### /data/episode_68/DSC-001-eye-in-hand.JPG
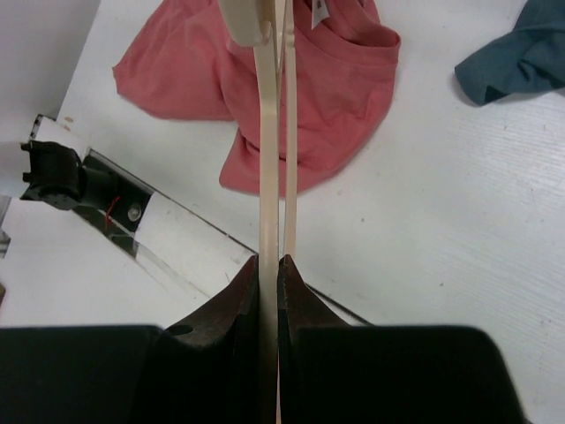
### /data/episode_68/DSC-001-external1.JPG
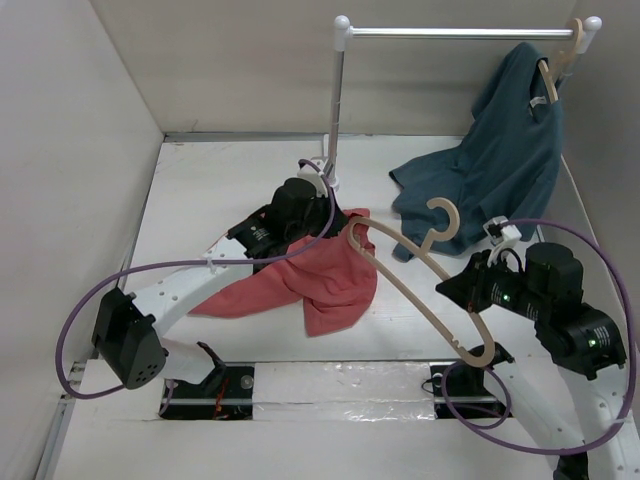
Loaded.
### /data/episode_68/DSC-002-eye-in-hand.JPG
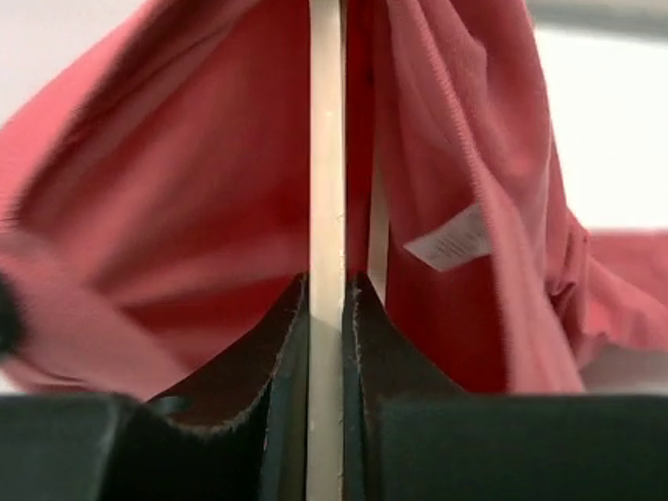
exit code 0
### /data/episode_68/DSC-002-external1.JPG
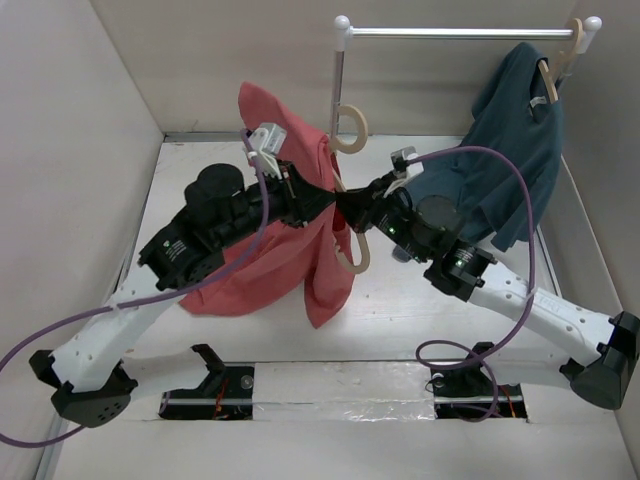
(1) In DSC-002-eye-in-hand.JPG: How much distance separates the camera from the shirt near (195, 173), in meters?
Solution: 0.145 m
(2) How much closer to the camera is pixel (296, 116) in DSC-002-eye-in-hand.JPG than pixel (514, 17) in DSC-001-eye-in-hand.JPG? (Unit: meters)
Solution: 0.201 m
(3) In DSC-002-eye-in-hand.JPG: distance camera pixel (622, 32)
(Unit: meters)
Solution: 0.679 m
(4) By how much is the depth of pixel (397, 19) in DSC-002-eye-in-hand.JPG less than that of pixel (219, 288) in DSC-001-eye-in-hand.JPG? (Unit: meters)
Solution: 0.347 m
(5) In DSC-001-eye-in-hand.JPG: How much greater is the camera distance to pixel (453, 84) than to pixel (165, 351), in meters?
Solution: 0.337 m
